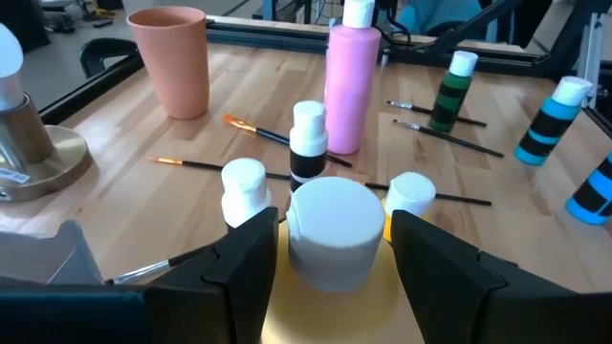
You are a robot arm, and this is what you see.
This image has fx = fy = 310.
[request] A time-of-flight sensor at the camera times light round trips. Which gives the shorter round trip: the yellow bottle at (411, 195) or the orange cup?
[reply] the yellow bottle
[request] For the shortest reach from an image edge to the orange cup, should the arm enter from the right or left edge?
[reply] left
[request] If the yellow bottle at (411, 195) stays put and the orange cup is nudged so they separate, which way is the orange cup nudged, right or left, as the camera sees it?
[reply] left
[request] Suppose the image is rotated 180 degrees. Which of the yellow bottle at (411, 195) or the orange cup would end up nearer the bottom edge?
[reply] the orange cup
